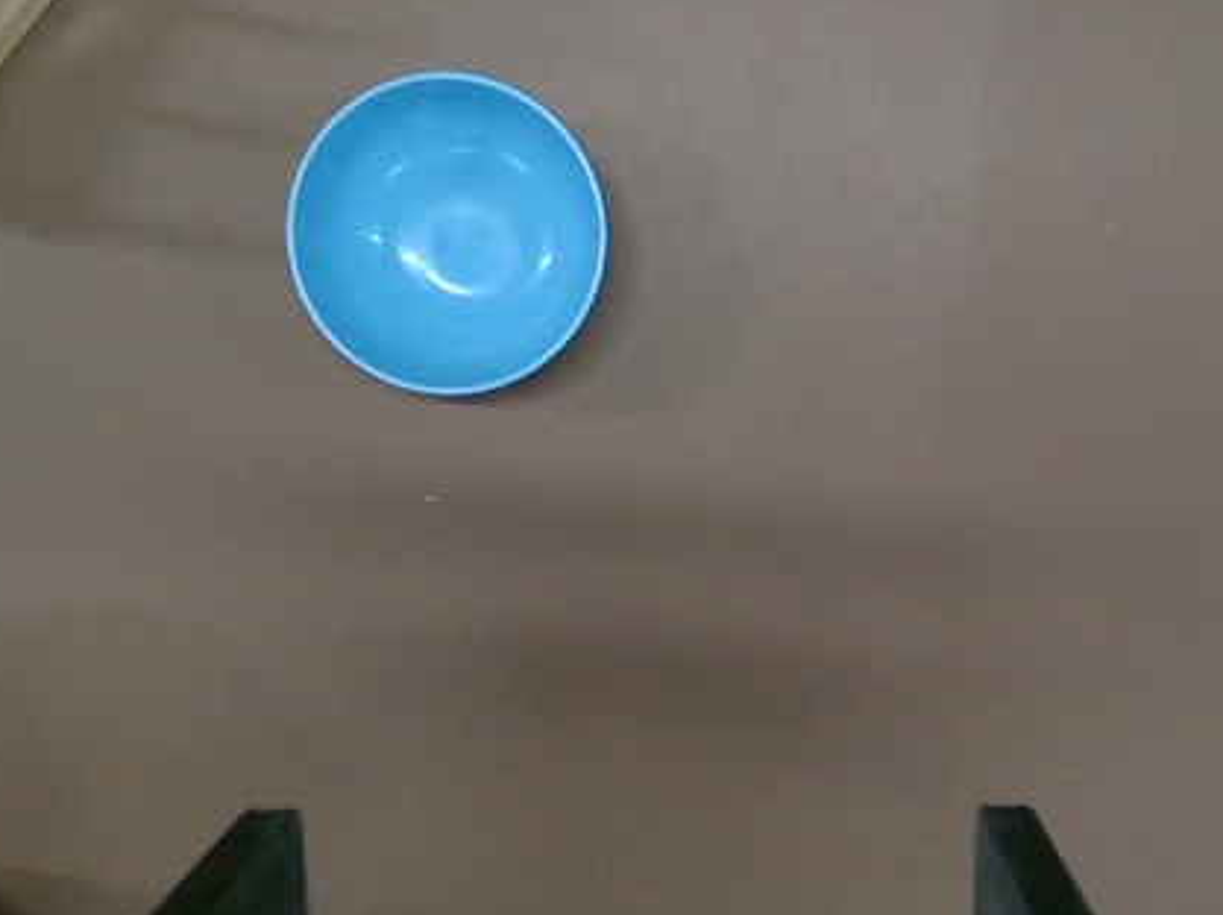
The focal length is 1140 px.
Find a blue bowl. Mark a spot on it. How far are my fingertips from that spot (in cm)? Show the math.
Where the fingertips would meet: at (645, 829), depth ≈ 16.4 cm
Blue bowl: at (450, 233), depth ≈ 51.2 cm
Forward = object depth - fingertip depth = 51.2 - 16.4 = 34.8 cm
Right of the fingertips ≈ -10.9 cm
Down from the fingertips ≈ -13.8 cm
Straight-line distance = sqrt(forward^2 + right^2 + down^2) = sqrt(34.8^2 + (-10.9)^2 + (-13.8)^2) = 39.0 cm
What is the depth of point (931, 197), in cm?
52.5
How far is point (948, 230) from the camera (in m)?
0.527
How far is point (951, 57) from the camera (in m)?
0.519
